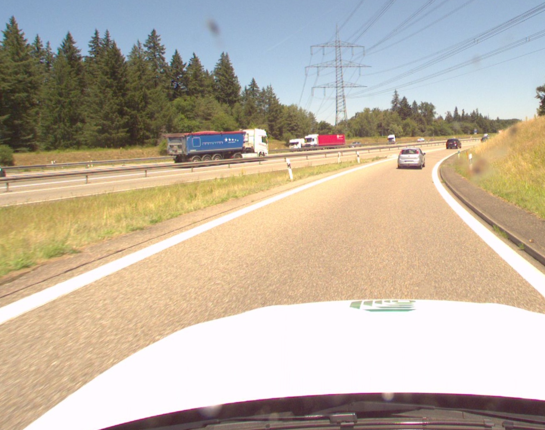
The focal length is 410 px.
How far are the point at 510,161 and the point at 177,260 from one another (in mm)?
15628

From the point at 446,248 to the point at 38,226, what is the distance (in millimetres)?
8251

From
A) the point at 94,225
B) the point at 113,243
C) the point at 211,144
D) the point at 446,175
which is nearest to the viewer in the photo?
the point at 113,243

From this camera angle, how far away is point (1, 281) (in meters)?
6.07

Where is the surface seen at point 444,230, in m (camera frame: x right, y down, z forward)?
(3.29, 0.34, 7.43)

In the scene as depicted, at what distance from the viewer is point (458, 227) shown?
24.9ft

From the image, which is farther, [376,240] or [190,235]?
[190,235]

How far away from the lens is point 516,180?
11972mm

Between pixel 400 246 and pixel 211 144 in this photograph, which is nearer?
pixel 400 246

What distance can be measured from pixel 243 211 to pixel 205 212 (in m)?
0.93

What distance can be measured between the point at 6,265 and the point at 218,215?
402 centimetres

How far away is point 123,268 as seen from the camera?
19.9 feet

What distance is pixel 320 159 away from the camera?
152ft

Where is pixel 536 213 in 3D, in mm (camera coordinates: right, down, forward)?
(5443, 62, 7504)

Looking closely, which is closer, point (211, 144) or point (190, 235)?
point (190, 235)

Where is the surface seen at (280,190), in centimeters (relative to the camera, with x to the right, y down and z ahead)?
(38, -88, 1532)

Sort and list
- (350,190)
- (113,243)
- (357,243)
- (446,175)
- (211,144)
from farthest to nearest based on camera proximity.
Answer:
(211,144) → (446,175) → (350,190) → (113,243) → (357,243)

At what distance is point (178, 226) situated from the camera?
29.0 feet

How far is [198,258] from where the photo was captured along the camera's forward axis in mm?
6333

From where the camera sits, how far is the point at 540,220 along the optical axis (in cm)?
695

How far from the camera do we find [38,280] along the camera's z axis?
584 centimetres

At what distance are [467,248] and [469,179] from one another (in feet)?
37.1

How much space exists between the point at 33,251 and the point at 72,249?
0.50 metres
